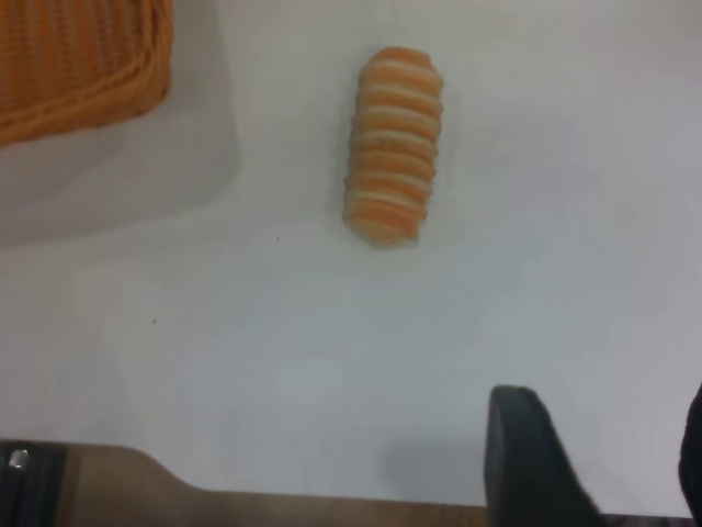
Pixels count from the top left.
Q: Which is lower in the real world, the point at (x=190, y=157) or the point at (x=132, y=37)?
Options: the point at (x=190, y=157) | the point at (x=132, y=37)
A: the point at (x=190, y=157)
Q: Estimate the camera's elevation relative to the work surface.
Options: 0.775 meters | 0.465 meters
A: 0.465 meters
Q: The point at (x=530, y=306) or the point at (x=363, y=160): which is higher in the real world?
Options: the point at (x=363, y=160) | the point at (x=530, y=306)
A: the point at (x=363, y=160)
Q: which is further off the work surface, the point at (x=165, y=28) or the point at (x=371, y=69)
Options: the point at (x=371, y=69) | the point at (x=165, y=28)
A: the point at (x=165, y=28)
